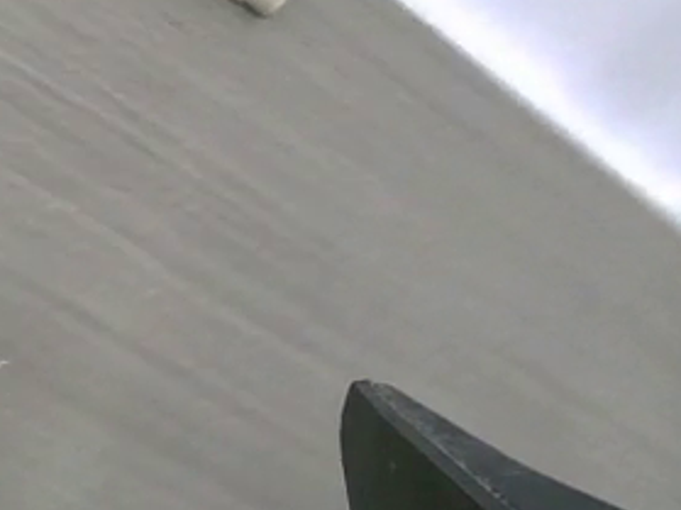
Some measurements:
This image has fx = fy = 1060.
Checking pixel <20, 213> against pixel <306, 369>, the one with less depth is pixel <20, 213>.
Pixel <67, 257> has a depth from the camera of 377 mm.
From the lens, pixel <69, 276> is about 376 mm away.
